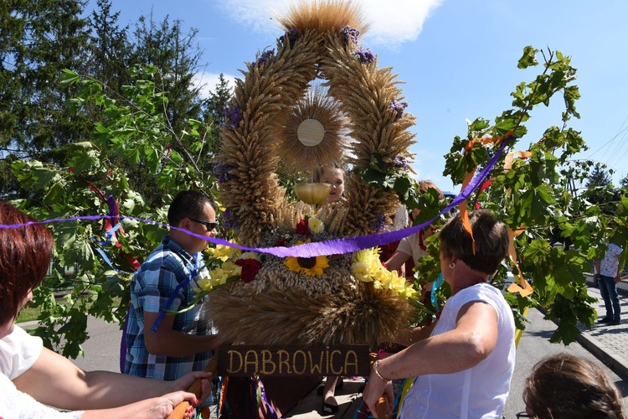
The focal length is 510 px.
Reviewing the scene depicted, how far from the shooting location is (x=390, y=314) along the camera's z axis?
2.06 meters

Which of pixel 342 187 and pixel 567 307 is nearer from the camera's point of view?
pixel 567 307

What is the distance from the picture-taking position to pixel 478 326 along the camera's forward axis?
154cm

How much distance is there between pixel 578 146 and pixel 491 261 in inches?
31.8

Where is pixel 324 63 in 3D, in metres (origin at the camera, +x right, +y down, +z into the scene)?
(0.05, -0.69, 2.41)

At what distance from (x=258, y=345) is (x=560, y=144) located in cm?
153

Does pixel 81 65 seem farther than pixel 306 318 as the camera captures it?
Yes

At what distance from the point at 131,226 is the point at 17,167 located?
0.85m

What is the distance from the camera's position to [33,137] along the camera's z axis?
17141mm

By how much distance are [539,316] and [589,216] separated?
40.1 feet

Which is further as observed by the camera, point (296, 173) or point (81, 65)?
point (81, 65)

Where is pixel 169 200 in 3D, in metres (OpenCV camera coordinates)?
(-1.14, -0.07, 4.06)

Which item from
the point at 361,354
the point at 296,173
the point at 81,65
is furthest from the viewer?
the point at 81,65

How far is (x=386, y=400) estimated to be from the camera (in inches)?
83.4

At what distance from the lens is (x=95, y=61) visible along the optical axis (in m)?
19.2

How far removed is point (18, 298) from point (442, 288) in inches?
70.0

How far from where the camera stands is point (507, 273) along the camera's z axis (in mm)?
2947

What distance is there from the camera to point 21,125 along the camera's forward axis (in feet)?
56.5

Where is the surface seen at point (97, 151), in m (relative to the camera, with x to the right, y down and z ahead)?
(-1.52, -0.41, 3.59)

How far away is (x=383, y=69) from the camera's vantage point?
228 centimetres

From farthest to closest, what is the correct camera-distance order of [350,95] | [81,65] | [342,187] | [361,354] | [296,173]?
[81,65] > [342,187] > [296,173] > [350,95] > [361,354]

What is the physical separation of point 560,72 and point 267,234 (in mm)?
1364

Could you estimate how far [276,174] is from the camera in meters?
2.46
